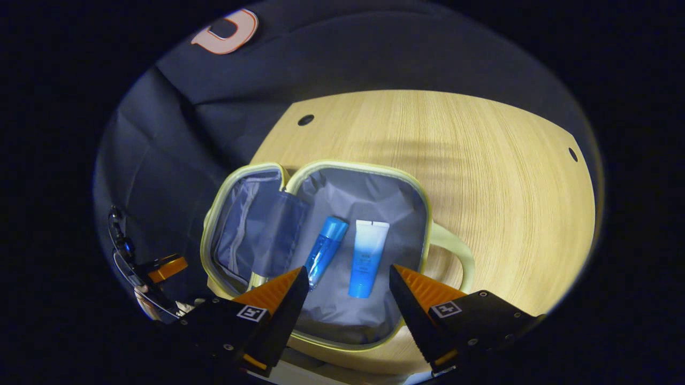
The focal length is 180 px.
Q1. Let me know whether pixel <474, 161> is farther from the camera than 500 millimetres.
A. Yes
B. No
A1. B

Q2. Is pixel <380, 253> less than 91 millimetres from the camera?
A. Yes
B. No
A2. B

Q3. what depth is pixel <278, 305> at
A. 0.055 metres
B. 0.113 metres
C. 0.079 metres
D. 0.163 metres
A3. C

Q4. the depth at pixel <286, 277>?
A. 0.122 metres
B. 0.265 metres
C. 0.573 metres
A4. A

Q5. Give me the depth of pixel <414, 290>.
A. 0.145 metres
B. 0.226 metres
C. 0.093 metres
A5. C

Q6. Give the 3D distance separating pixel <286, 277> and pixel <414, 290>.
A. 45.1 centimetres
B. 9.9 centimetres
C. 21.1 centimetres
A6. B

